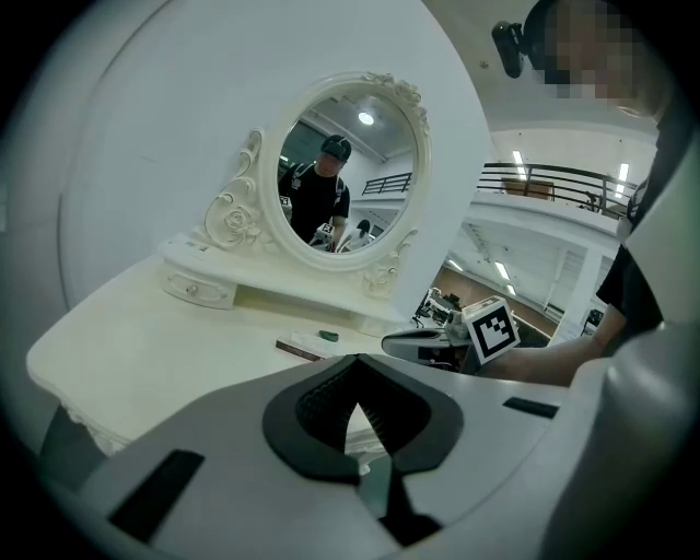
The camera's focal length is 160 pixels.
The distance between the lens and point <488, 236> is 2990 millimeters.
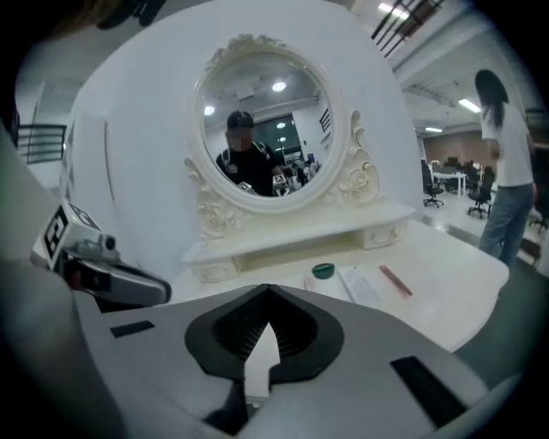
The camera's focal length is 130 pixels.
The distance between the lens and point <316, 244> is 430 millimeters.
